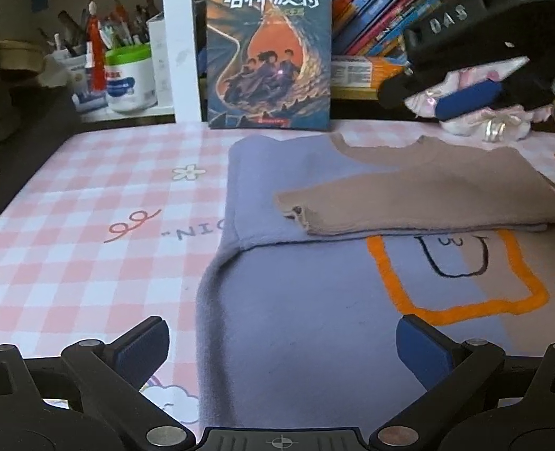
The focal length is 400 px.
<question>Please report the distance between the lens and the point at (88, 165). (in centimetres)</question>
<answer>45.5</answer>
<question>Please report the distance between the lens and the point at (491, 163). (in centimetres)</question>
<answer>41.5</answer>
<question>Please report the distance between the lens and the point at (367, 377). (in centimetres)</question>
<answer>21.3</answer>
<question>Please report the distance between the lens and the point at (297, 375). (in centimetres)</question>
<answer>21.6</answer>
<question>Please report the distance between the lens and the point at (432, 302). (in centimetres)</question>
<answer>25.9</answer>
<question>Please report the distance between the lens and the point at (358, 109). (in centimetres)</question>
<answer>59.3</answer>
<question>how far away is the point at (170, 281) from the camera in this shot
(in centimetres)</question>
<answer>29.0</answer>
